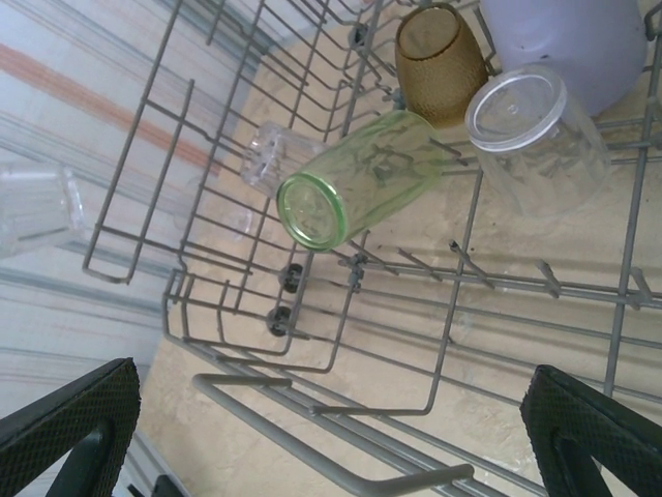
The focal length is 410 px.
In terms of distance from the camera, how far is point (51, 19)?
2.005ft

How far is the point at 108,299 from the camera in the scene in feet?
2.331

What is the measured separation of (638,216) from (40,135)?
75.3 centimetres

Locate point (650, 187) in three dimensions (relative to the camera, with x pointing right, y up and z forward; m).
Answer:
(0.225, 0.041, 0.282)

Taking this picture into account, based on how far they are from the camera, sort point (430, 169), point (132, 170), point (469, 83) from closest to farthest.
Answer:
point (469, 83)
point (430, 169)
point (132, 170)

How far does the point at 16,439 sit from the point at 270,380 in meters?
0.205

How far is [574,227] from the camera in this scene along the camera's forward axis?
1.009 feet

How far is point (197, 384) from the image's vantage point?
21.9 centimetres

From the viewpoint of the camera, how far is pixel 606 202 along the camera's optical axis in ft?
0.977

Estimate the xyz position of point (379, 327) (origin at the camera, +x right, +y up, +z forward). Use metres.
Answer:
(0.049, -0.080, 0.398)

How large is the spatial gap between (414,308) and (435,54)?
0.707 feet

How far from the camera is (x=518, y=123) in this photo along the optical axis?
0.234 meters

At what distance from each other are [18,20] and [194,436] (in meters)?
0.645

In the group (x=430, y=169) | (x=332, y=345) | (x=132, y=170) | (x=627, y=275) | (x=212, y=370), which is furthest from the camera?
(x=132, y=170)

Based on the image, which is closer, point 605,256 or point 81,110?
point 605,256

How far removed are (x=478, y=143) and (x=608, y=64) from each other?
0.301 feet

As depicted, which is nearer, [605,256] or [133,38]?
[605,256]

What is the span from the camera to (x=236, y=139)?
2.468ft

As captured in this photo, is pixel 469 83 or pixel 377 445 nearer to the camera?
pixel 377 445

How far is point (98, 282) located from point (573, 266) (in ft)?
2.305

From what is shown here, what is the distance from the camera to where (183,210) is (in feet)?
2.556

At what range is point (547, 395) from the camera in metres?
0.084

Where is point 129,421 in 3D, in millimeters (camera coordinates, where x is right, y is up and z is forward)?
(-45, -40, 92)
